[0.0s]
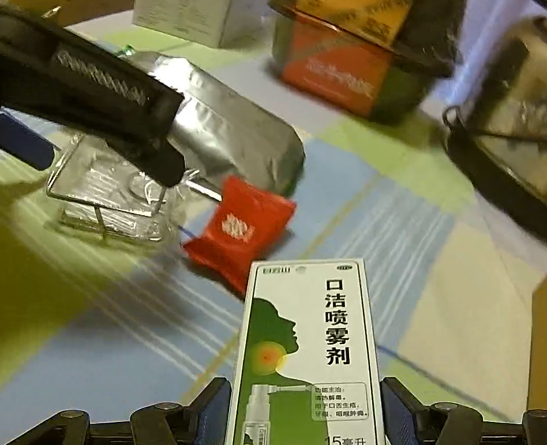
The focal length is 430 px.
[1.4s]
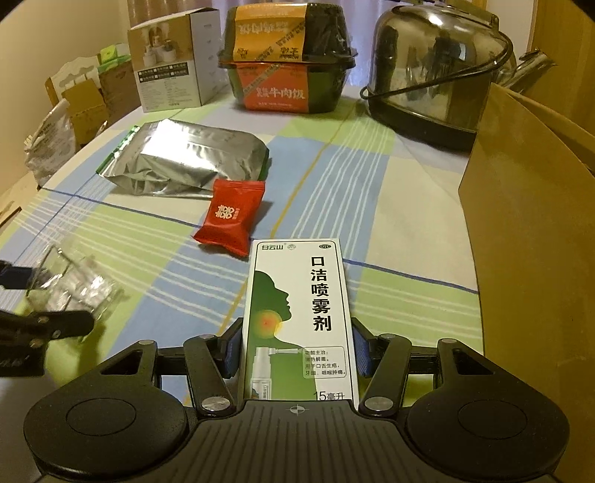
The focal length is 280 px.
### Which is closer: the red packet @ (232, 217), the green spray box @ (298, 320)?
green spray box

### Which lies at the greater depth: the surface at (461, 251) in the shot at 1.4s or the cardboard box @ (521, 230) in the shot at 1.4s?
surface at (461, 251) in the shot at 1.4s

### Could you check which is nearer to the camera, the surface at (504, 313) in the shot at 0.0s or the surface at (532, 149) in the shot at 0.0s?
surface at (504, 313) in the shot at 0.0s

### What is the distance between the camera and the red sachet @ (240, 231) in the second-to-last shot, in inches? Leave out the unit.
9.5

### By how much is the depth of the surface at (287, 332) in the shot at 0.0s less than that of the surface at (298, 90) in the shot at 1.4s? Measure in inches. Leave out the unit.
8.0

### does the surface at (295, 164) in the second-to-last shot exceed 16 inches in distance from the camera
no

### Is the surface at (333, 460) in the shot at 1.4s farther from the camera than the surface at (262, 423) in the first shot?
no

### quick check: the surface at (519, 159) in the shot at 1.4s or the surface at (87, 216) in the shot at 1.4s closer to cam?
surface at (519, 159) in the shot at 1.4s

